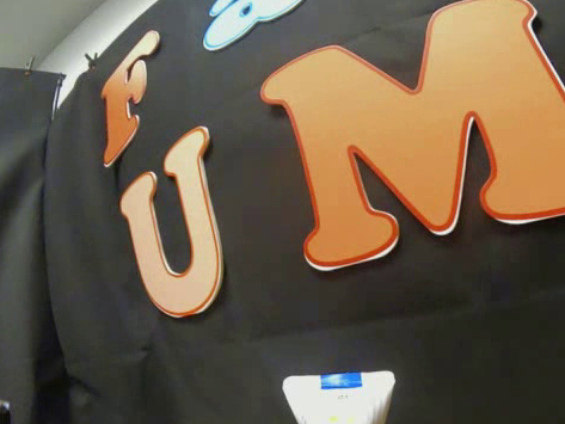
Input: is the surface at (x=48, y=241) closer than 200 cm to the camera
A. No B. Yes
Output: B. Yes
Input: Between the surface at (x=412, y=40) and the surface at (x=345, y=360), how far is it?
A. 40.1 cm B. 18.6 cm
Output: A. 40.1 cm
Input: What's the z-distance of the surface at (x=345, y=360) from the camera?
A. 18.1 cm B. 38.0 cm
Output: B. 38.0 cm
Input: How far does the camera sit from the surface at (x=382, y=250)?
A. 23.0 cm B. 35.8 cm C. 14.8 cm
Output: B. 35.8 cm
